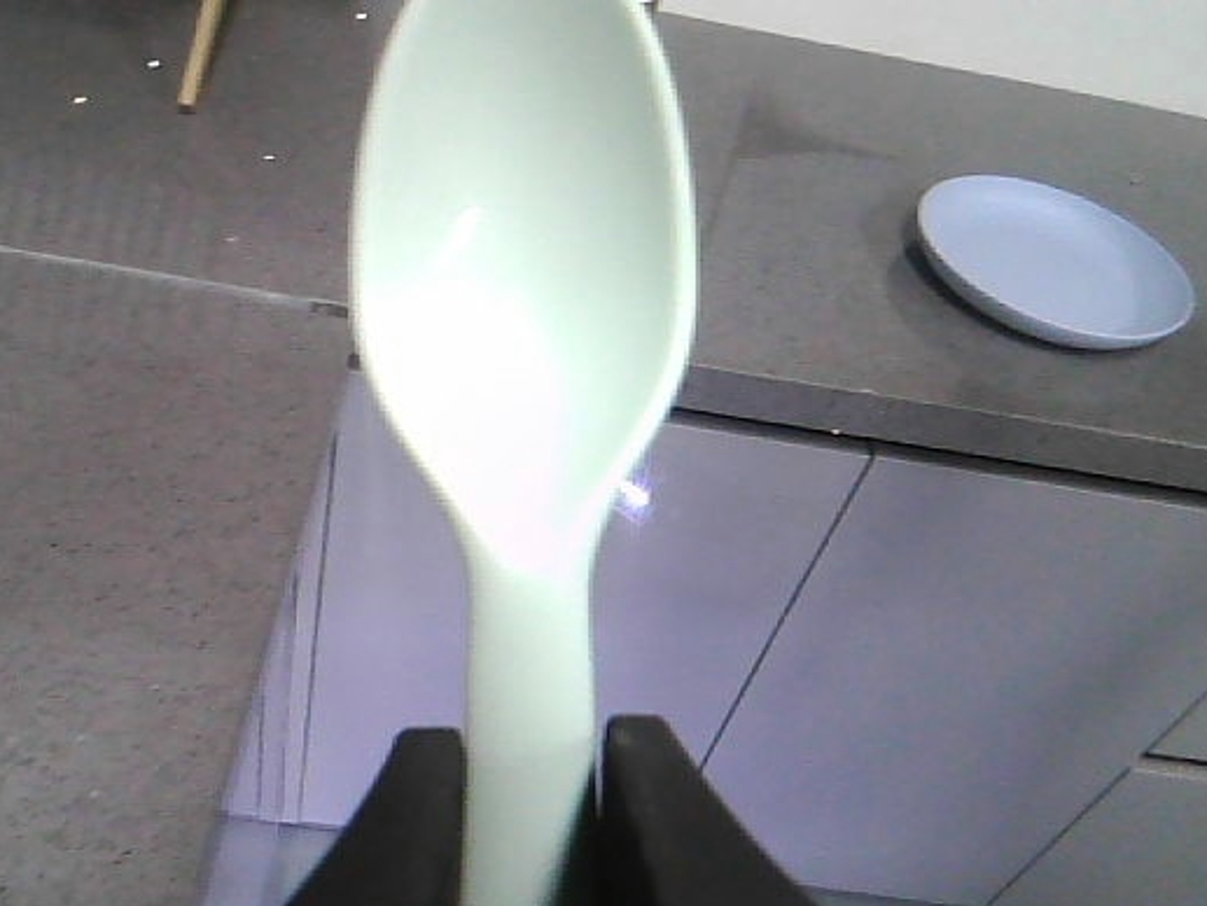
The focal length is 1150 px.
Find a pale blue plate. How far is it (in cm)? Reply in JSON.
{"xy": [1056, 255], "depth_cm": 98.3}
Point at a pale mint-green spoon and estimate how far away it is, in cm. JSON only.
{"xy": [528, 307], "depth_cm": 15.3}
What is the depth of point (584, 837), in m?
0.12
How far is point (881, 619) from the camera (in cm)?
98.8
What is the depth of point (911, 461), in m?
0.86
